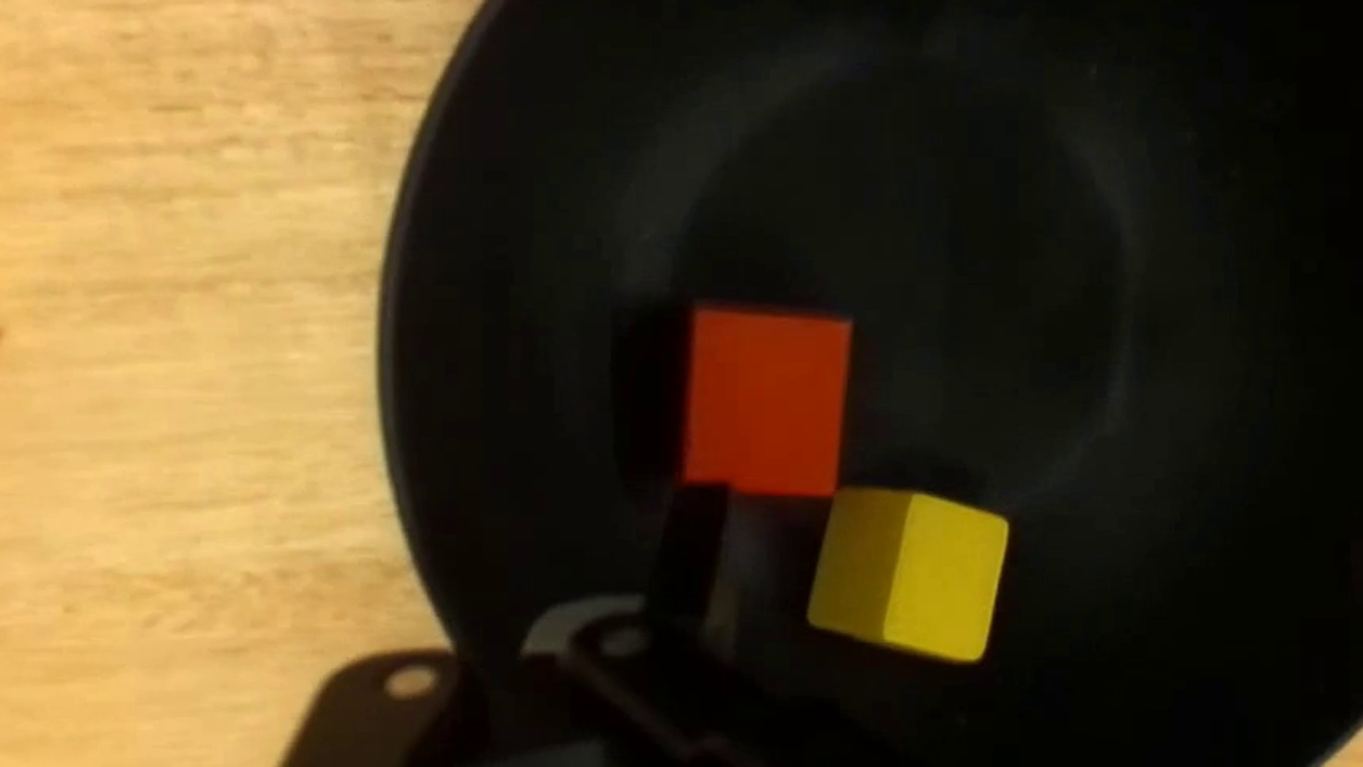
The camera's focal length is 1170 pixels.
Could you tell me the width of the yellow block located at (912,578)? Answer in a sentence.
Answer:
I'd say 1.3 inches.
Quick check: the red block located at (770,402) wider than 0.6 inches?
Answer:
Yep
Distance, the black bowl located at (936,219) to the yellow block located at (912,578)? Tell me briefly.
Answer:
About 2.6 inches.
